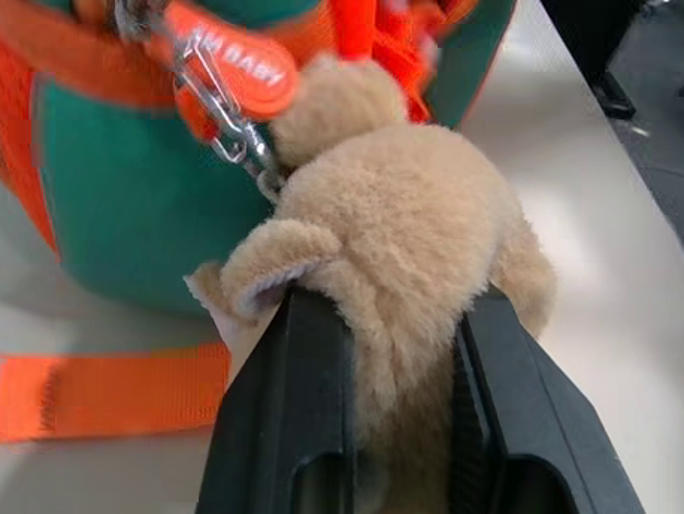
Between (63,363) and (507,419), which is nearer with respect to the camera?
(507,419)

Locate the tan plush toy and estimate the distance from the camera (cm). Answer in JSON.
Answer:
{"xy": [387, 241], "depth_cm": 7.7}

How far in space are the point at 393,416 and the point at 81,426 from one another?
121 mm

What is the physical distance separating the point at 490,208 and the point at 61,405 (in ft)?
0.448

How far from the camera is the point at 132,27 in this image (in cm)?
9.4

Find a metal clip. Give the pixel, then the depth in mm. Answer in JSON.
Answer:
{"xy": [215, 105], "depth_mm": 87}

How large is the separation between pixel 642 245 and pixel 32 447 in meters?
0.260

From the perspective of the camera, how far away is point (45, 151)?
12.4cm

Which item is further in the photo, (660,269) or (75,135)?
(660,269)

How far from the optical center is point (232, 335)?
0.294 feet

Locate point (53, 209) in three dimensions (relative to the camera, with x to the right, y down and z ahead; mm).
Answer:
(-67, -11, 136)

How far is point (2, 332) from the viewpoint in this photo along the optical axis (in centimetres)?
17.5

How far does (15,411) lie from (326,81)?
129 mm

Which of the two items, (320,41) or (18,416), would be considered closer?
(320,41)

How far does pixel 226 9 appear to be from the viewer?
102 mm

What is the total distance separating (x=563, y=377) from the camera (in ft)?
0.226

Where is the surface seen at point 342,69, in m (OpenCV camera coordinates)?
(0.000, -0.033, 0.104)

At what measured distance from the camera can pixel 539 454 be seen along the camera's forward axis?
6.2cm

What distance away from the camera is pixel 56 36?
0.348ft
